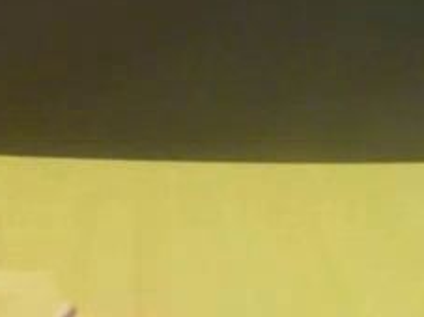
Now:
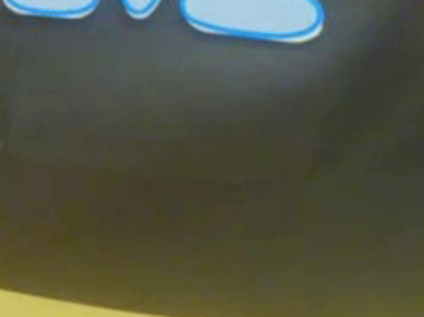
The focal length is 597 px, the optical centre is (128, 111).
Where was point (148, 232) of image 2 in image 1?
[148, 61]
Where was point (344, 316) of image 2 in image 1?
[386, 143]
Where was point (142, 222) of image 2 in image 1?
[139, 50]
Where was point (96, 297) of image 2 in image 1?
[94, 150]
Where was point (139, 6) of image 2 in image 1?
out of view
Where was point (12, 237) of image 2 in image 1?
out of view
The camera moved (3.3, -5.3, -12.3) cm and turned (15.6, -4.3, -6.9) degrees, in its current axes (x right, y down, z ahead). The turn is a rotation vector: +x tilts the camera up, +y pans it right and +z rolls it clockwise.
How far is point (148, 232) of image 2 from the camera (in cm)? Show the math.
Match in image 1: (148, 61)
Lens distortion: too large to triangulate
Estimated depth ≈ 65.7 cm
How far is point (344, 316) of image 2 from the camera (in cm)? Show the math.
Match in image 1: (386, 143)
Lens distortion: too large to triangulate
Estimated depth ≈ 63.7 cm
